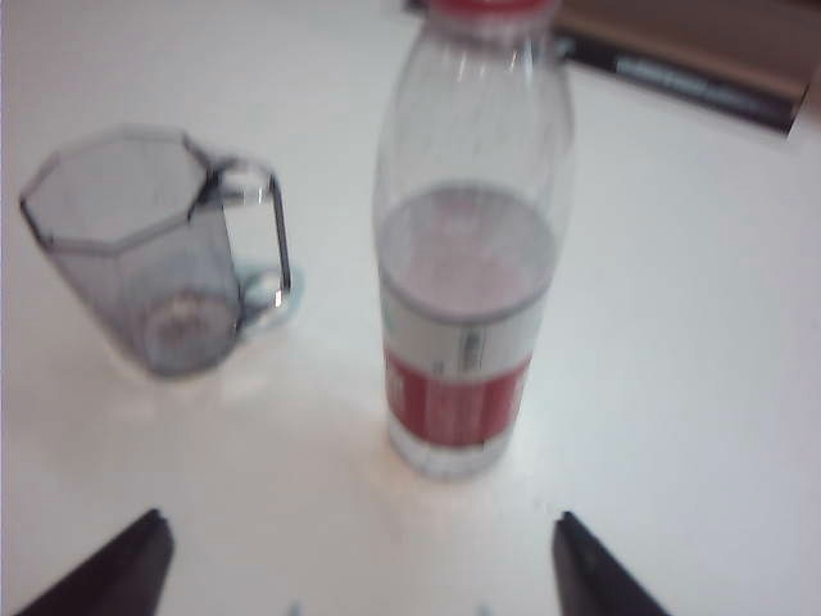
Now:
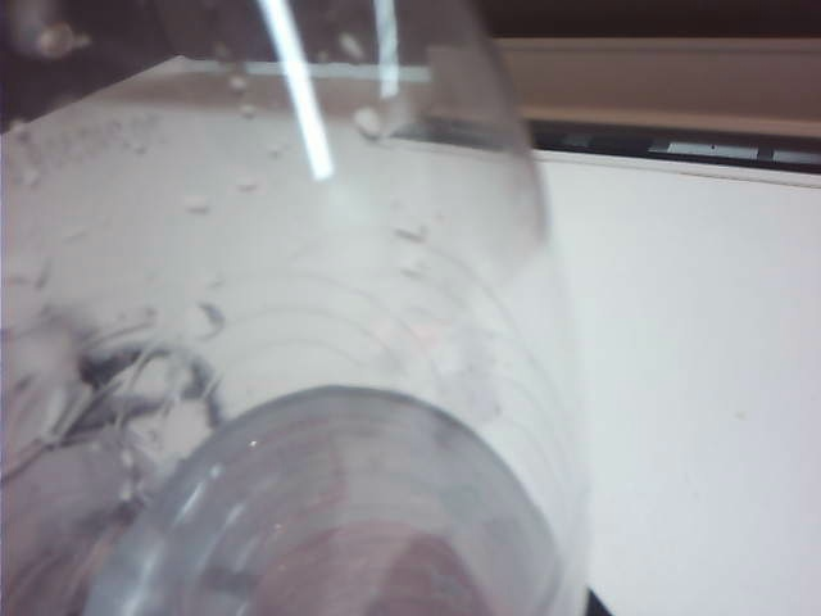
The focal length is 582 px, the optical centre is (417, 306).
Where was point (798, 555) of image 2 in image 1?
[602, 349]
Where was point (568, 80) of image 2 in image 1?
out of view
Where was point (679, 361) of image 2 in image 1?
[572, 235]
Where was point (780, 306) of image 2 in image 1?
[651, 209]
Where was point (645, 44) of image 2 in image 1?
out of view
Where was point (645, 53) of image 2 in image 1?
out of view
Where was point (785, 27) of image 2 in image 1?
out of view
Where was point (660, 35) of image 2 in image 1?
out of view
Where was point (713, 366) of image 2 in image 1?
[593, 242]
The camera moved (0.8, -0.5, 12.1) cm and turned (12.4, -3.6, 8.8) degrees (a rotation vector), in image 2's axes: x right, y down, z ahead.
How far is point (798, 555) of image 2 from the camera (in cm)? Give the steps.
Same point in image 1: (602, 349)
Lens distortion: small
Corrected for the turn = (602, 349) rotated by (-12.4, 3.6, -8.8) degrees = (665, 448)
Shift in x = 665 - 798 = -133 px
Pixels from centre = 665 - 417 = 248 px
Depth = (focal length * move right - pixels from centre * move ahead) / shift = (582 * 0.8 - 248 * 12.1) / (-133) = (465.6 - 3000.8) / (-133) = -2535.2 / (-133) = 19.1 cm
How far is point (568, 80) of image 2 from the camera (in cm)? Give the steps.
Same point in image 1: out of view, so can't triangulate
Estimated depth ≈ 48.7 cm
